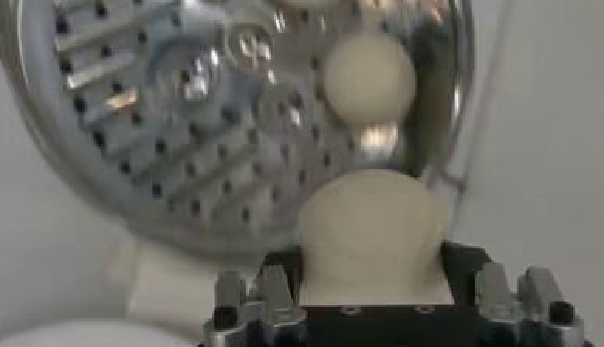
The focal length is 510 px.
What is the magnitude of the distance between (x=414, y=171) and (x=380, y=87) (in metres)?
0.065

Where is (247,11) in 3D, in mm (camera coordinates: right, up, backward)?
(-39, 117, -367)

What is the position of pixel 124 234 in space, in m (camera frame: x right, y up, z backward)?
(-0.156, -0.053, -0.475)

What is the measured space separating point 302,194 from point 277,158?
3.3 cm

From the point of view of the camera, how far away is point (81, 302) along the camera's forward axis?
46.2 cm

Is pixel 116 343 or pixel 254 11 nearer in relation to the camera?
pixel 254 11

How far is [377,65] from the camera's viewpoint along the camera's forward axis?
1.167ft

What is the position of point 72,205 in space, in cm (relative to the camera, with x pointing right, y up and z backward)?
(-19.5, -2.6, -45.9)

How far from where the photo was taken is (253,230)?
14.57 inches

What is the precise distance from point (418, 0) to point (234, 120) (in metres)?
0.168

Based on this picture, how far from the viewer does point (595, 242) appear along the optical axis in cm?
47.2

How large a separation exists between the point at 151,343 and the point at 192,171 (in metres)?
0.190

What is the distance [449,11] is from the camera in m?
0.369

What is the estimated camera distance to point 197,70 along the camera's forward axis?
0.353 m

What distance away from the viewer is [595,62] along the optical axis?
1.749ft

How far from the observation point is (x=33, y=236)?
0.448 metres

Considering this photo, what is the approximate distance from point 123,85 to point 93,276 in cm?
20.6

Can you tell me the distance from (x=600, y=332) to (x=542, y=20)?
384mm

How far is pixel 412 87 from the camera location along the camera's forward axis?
1.229 ft

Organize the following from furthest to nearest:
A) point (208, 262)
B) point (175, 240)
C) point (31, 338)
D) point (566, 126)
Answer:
point (566, 126)
point (31, 338)
point (175, 240)
point (208, 262)

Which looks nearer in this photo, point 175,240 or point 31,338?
point 175,240

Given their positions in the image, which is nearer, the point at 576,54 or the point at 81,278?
the point at 81,278

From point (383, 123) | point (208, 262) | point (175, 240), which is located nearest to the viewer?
point (208, 262)
